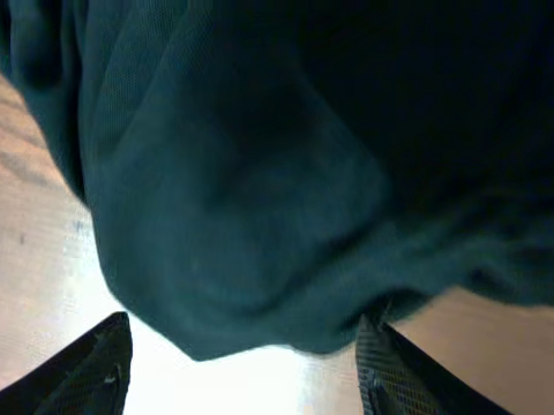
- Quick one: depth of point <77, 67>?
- 141 mm
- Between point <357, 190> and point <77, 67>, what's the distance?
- 118 mm
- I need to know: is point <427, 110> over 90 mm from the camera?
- yep
